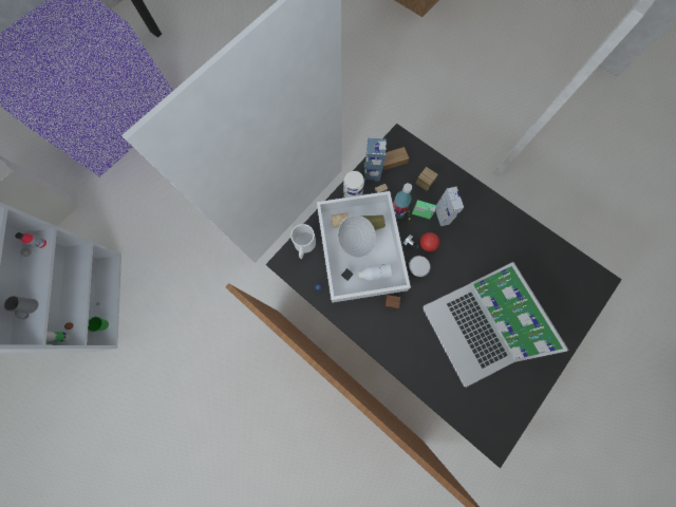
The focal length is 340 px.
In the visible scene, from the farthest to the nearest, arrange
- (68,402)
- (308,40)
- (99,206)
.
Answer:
(99,206) > (68,402) > (308,40)

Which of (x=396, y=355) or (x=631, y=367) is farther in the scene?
(x=631, y=367)

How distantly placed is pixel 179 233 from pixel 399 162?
1614mm

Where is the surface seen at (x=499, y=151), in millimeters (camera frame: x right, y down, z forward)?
(1162, -735, 2441)

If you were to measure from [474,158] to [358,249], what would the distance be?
1567 millimetres

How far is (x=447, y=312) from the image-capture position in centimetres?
130.5

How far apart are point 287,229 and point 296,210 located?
16.0 centimetres

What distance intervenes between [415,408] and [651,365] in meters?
1.448

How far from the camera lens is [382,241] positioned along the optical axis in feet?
4.573

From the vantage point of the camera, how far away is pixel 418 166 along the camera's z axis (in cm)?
148.7

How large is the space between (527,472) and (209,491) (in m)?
1.784

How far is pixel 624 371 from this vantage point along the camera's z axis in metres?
2.032

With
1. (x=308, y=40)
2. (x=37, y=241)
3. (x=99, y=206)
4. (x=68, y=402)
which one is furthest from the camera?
(x=99, y=206)

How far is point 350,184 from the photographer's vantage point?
131.7 cm

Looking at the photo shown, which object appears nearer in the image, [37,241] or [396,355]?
[396,355]

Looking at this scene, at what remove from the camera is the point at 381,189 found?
1437mm

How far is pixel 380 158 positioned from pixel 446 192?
0.279m

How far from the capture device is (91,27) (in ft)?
6.304

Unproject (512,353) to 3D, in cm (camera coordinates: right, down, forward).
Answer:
(64.8, 37.0, 125.4)

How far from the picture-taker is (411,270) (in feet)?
4.357

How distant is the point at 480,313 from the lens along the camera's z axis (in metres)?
1.301

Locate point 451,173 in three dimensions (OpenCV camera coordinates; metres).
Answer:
(0.495, -0.348, 1.475)

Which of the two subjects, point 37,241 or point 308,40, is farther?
point 37,241
